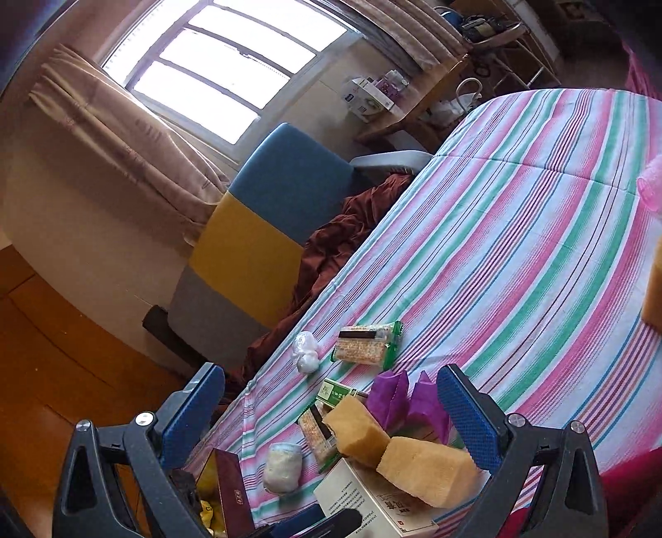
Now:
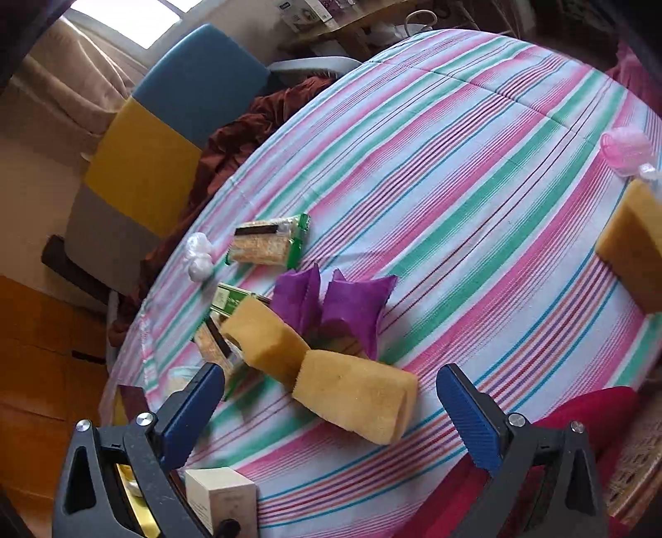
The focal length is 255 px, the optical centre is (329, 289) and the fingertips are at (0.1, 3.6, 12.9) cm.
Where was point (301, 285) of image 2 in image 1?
[391, 387]
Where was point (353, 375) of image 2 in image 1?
[423, 455]
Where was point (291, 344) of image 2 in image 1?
[375, 438]
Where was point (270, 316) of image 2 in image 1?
[362, 414]
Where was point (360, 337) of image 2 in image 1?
[436, 427]
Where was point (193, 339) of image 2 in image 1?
[297, 422]
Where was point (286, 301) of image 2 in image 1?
[378, 400]
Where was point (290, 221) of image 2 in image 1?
[386, 328]
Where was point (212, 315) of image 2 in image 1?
[316, 404]
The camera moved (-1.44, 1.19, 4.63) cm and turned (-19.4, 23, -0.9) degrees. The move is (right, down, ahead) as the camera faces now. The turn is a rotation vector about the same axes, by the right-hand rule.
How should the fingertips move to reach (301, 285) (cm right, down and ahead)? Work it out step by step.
In image 1: (391, 387)
Lens distortion: too large to triangulate
Depth ≈ 18.7 cm
Right of the camera = (x - centre x) * depth / focal length = (301 - 329) * 18.7 / 255 = -2.1 cm
Down from the camera = (y - centre y) * depth / focal length = (285 - 289) * 18.7 / 255 = -0.3 cm
Offset = (right, down, depth) - fingertips = (-2.1, -0.3, 18.7) - (0.1, 3.6, 12.9) = (-2.2, -3.9, 5.8) cm
Between the fingers? no
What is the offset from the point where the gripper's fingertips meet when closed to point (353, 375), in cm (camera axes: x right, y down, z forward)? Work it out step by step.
In image 1: (423, 455)
Lens distortion: too large to triangulate
Depth ≈ 12.1 cm
Right of the camera = (x - centre x) * depth / focal length = (353 - 329) * 12.1 / 255 = 1.1 cm
Down from the camera = (y - centre y) * depth / focal length = (375 - 289) * 12.1 / 255 = 4.1 cm
Offset = (right, down, depth) - fingertips = (1.1, 4.1, 12.1) - (0.1, 3.6, 12.9) = (1.0, 0.5, -0.8) cm
Between the fingers? yes
